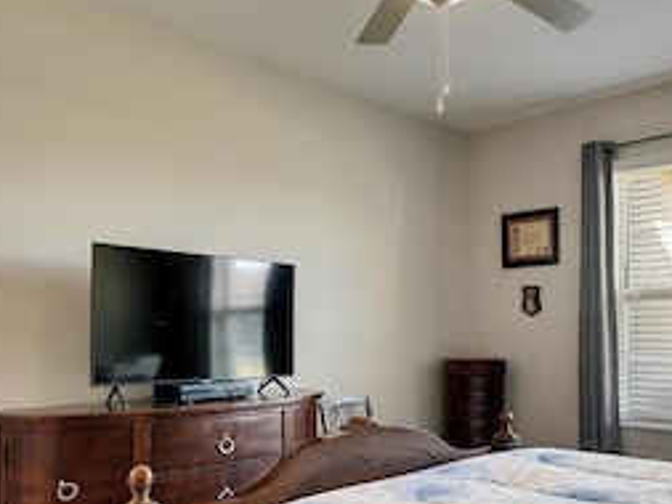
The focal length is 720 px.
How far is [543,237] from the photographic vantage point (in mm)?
4484

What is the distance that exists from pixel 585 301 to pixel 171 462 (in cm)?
253

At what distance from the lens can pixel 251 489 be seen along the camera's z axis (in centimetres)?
196

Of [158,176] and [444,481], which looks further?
[158,176]

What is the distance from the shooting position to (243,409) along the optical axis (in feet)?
9.99

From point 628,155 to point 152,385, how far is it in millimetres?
2896

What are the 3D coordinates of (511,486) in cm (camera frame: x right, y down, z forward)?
(48, 64, 185)

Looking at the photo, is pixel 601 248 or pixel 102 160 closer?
pixel 102 160

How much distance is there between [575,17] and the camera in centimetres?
238

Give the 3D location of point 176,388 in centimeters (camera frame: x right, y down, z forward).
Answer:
(-65, 60, 317)

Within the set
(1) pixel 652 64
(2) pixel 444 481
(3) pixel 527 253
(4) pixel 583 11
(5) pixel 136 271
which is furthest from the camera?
(3) pixel 527 253

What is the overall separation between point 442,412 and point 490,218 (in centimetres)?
135

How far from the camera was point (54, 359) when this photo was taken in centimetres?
321

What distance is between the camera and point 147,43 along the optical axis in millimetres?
3605

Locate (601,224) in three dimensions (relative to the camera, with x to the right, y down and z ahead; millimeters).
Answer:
(1588, -156, 4109)

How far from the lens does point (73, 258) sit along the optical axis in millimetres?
3298

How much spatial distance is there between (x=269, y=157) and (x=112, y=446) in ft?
5.89

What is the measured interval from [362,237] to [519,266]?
3.53ft

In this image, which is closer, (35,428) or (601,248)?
(35,428)

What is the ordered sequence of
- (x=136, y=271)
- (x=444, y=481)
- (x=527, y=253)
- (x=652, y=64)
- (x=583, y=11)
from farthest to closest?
(x=527, y=253), (x=652, y=64), (x=136, y=271), (x=583, y=11), (x=444, y=481)

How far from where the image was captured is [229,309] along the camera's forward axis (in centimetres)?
338

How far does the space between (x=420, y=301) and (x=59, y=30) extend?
8.11 feet

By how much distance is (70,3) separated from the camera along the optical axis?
3412 mm
